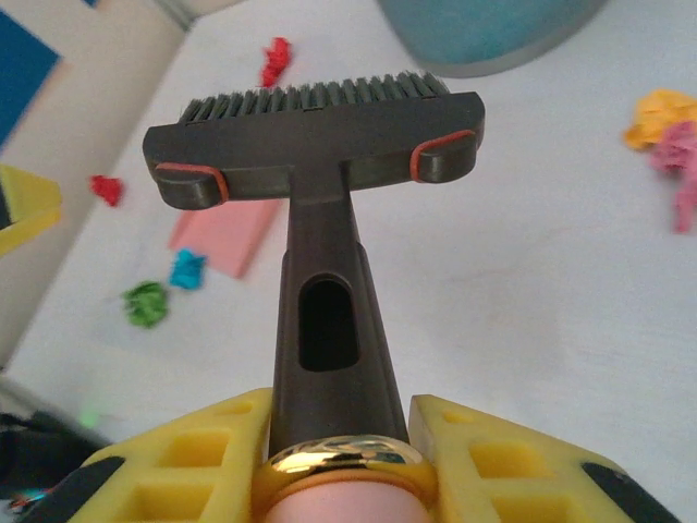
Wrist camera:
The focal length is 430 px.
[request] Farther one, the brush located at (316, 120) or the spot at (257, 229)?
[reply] spot at (257, 229)
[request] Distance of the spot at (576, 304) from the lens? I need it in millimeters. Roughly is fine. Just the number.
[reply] 278
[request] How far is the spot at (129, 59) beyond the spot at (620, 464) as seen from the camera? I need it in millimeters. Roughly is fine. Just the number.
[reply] 567
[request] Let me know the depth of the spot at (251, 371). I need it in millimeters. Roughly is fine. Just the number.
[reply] 389
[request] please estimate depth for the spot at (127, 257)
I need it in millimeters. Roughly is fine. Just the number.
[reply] 580
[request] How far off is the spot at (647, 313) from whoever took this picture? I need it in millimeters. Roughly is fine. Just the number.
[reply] 256
